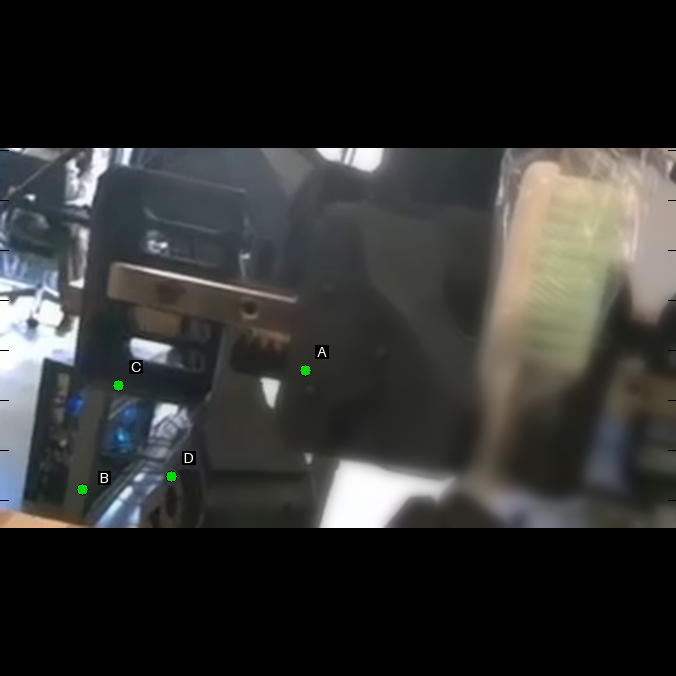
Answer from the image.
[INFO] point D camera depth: 394 mm.
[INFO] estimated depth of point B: 1867 mm.
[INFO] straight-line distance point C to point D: 214 mm.
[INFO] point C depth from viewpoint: 193 mm.
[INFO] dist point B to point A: 1859 mm.
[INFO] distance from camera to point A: 171 mm.
